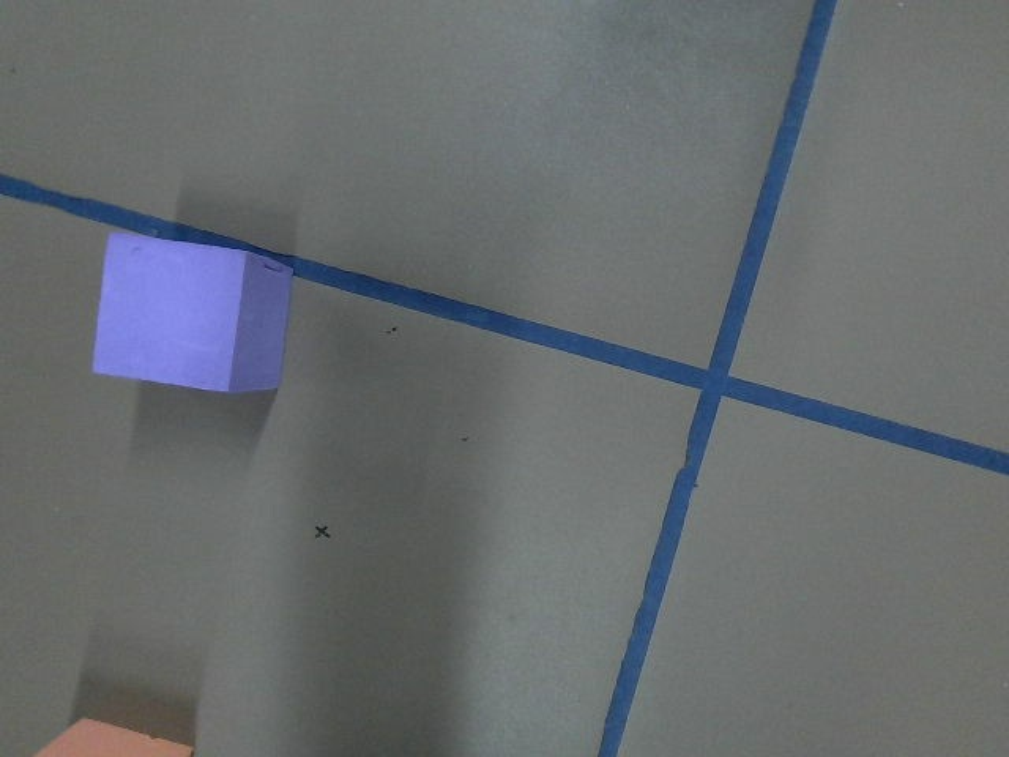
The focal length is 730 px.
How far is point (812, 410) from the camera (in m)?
0.353
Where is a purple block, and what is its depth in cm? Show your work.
Location: (191, 314)
Edges: (102, 302), (284, 328)
Span in pixels = sqrt((284 - 102)**2 + (328 - 302)**2) = 184 px
Real span ~ 7.8 cm
Depth = focal length * real span / span in pixels = 730 * 7.8 / 184 = 30.9 cm
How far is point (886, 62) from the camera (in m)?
0.348
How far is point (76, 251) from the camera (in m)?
0.363
